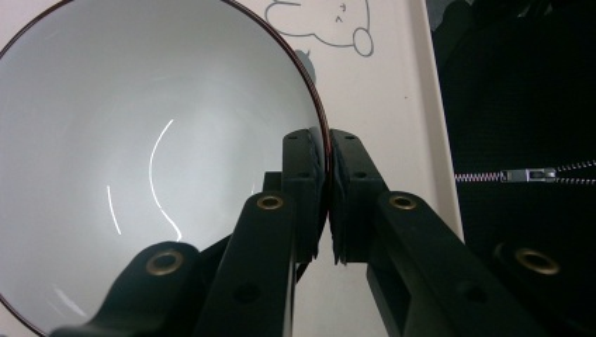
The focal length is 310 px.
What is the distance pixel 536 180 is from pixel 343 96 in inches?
5.58

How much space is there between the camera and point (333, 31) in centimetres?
20.1

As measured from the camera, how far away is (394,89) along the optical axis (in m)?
0.199

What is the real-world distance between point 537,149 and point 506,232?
2.46 inches

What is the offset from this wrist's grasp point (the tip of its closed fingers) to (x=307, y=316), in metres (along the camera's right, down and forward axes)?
(0.000, 0.080, 0.047)

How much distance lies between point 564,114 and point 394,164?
139mm

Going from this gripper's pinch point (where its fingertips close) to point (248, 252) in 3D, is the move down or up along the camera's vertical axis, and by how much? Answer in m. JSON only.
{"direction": "down", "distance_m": 0.021}

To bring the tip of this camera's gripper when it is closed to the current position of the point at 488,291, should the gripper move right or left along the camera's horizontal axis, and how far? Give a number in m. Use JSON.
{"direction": "right", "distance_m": 0.027}

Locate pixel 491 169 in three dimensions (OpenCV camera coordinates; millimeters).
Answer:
(129, 0, 203)

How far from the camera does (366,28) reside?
207 mm

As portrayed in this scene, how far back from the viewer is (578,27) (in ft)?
0.726

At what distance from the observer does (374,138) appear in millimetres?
187

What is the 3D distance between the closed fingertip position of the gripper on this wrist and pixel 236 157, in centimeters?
5.6

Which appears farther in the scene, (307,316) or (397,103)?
(397,103)

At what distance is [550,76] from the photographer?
224 millimetres

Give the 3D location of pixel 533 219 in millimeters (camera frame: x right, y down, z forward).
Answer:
(154, 34, 199)

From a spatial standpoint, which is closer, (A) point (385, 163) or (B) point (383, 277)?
(B) point (383, 277)

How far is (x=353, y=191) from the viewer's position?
0.083 m

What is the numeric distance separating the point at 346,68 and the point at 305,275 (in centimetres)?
12.9

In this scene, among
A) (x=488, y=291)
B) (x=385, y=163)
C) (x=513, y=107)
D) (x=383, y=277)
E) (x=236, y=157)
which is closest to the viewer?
(x=488, y=291)

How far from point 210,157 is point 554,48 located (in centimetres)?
26.3

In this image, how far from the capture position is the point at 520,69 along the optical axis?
0.741 ft

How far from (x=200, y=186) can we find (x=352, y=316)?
104 mm

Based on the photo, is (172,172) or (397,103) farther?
(397,103)

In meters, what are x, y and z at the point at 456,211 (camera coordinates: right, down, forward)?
(0.090, 0.024, 0.174)

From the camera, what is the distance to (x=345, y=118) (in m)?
0.187

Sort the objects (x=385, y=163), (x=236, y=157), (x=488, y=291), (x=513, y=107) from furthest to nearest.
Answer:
(x=513, y=107) > (x=385, y=163) > (x=236, y=157) > (x=488, y=291)
